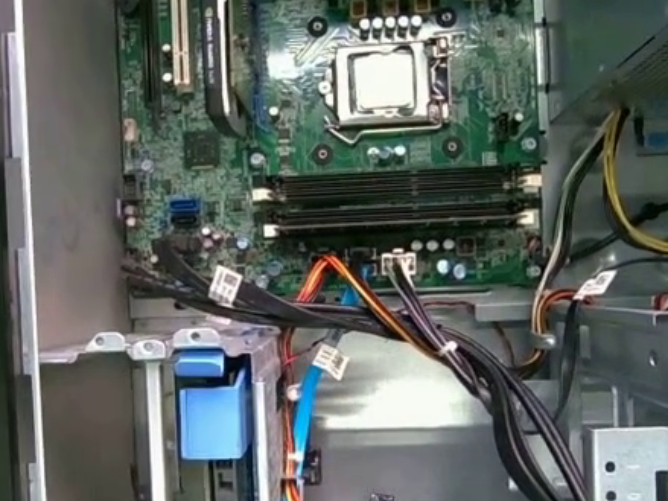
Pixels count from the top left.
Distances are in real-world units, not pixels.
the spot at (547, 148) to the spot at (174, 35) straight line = 22.8 cm
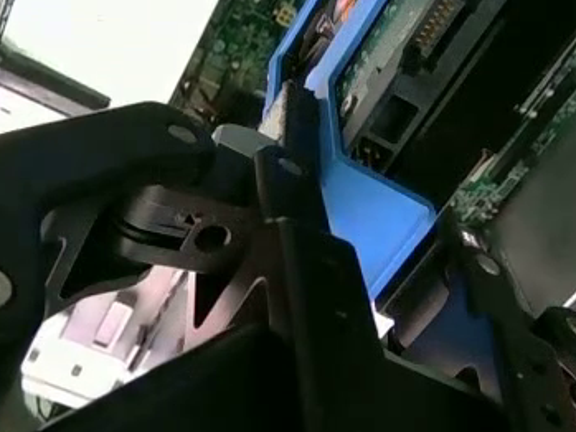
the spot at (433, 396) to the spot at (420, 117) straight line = 6.7 cm
